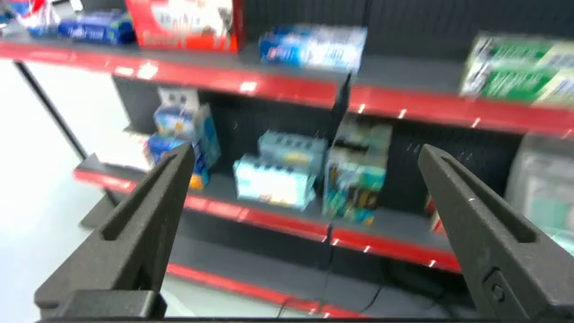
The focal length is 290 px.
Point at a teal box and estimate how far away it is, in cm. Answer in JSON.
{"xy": [355, 170], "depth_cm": 66.7}
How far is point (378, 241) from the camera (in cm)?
74.5
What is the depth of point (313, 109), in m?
0.85
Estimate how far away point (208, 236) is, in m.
1.18
